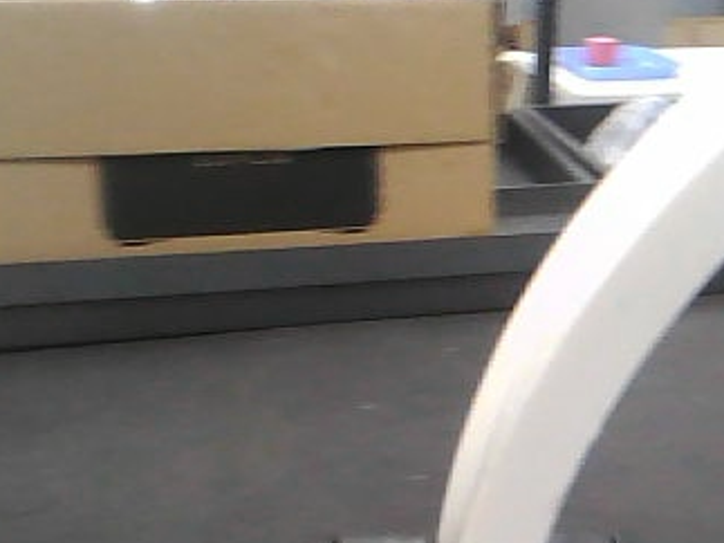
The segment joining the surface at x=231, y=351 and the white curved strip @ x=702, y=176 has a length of 88.8cm.
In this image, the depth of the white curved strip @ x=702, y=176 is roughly 8.2cm.
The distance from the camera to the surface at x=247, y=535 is 70.1cm.
